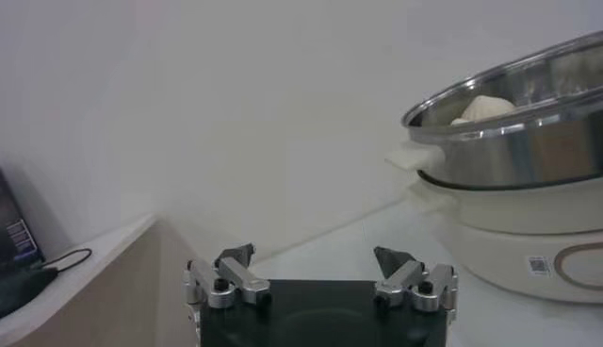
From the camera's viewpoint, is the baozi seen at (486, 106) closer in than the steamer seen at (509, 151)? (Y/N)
N
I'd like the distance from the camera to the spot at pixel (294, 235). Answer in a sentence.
From where the picture was taken, the spot at pixel (294, 235) is about 707 millimetres away.
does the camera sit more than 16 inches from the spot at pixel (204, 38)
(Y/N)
Y
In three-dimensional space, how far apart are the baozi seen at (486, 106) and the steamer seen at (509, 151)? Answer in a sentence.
A string stretched from the baozi seen at (486, 106) to the steamer seen at (509, 151) would measure 177 millimetres.
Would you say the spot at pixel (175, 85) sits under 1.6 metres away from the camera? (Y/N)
Y
